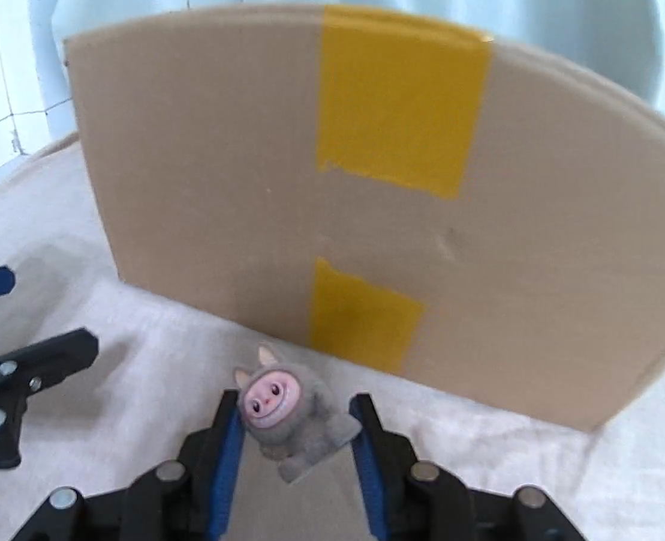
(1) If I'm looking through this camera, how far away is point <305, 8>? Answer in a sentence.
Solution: The z-distance from the camera to point <305, 8> is 94 mm.
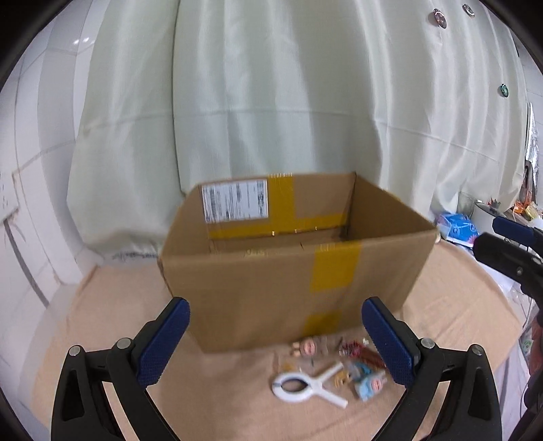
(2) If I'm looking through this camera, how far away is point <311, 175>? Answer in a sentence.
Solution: The z-distance from the camera to point <311, 175> is 409 mm.
